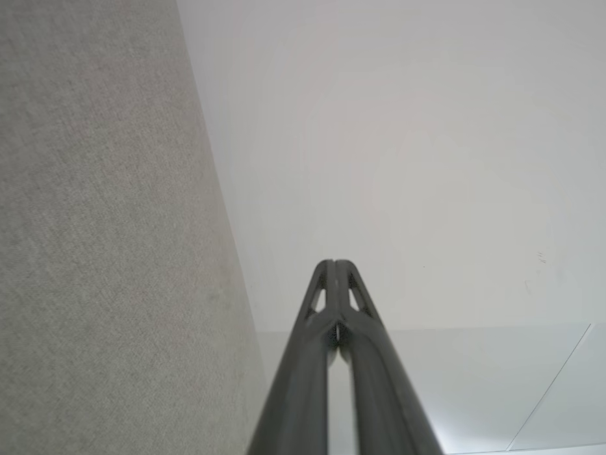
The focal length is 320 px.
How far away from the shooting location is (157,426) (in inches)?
10.06

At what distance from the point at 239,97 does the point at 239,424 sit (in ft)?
1.57

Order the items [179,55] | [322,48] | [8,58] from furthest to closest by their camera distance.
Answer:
[322,48] → [179,55] → [8,58]

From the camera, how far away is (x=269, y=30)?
45.0cm

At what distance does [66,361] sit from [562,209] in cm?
67.8

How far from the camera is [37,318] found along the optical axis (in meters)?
0.16

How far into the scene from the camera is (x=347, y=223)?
1.964 feet

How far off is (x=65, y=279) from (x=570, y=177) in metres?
0.65

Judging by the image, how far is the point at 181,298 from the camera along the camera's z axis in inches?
11.54

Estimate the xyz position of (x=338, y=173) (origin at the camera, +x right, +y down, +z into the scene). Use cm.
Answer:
(6.2, -9.5, 54.8)

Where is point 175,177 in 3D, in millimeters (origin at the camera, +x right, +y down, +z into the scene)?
(-111, -45, 290)

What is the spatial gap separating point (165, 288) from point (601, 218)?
689 mm

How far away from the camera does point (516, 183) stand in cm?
50.0

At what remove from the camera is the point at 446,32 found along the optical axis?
0.41 metres

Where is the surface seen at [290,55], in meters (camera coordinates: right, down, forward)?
(-0.019, -0.253, 0.462)

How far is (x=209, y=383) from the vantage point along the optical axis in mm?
348

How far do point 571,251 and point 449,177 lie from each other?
300 millimetres

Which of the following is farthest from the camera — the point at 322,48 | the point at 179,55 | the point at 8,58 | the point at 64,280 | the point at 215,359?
the point at 322,48

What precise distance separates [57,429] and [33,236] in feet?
0.33

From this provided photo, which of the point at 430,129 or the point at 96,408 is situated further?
the point at 430,129

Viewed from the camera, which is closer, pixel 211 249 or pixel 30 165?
pixel 30 165

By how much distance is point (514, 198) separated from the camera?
51.6 cm

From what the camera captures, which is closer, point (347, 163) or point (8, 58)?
point (8, 58)
